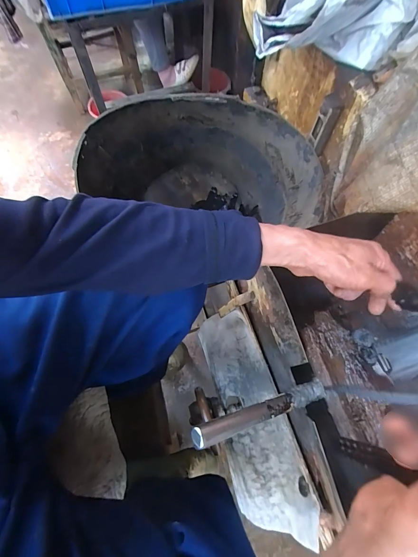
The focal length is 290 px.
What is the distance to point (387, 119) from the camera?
381mm

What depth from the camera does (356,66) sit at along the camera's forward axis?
1.385ft

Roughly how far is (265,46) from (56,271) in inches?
18.75

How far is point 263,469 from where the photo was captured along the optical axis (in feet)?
1.538

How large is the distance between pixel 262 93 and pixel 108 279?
0.677 metres

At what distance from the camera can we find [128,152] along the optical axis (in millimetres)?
591

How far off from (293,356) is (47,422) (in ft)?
0.978

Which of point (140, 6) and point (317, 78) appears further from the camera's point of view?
point (140, 6)

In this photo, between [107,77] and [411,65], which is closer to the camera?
[411,65]

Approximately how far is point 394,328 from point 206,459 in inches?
19.51

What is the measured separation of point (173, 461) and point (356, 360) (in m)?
0.484

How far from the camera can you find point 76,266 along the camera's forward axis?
0.241 meters

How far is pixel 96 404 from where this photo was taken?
460mm

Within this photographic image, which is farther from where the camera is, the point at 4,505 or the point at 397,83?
the point at 397,83

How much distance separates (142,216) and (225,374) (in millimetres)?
369

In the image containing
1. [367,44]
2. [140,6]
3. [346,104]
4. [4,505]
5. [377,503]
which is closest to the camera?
[377,503]

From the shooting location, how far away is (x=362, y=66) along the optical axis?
422 mm

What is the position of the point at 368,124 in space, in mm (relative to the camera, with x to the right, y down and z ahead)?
(218, -211, 398)

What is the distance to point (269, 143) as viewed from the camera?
623 mm

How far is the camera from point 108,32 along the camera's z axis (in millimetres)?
1826

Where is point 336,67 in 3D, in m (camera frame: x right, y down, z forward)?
(0.208, -0.345, 0.476)

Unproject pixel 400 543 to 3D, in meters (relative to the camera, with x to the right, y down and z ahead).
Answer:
(0.113, 0.156, 0.171)

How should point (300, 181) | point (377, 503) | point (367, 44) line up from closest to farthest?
1. point (377, 503)
2. point (367, 44)
3. point (300, 181)
